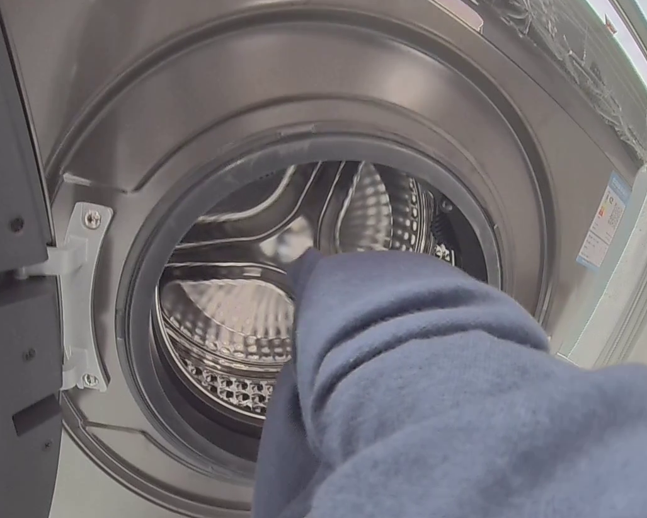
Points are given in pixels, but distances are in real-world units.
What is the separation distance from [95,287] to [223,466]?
0.189 metres

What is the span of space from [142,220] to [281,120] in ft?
0.343

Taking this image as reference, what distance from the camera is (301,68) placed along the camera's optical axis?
7.49 inches

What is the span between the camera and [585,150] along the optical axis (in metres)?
0.250

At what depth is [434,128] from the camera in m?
0.222

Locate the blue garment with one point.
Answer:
[474,474]

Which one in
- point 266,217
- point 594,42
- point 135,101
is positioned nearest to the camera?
point 135,101

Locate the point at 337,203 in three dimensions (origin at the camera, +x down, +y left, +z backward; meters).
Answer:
(-0.088, -0.021, -0.528)

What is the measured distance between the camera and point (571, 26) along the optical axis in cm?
20.7

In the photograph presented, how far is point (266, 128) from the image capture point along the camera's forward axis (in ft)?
0.656

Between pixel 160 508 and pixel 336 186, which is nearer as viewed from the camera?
pixel 160 508

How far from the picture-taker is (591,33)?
0.217m

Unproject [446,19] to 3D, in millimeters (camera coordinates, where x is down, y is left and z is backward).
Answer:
(-167, -75, -187)

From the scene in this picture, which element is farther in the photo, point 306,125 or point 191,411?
point 191,411

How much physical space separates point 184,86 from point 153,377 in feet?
0.650

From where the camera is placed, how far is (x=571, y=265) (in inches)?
11.67

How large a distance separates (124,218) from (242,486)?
0.848 feet

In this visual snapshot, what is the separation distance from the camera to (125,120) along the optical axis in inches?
6.98
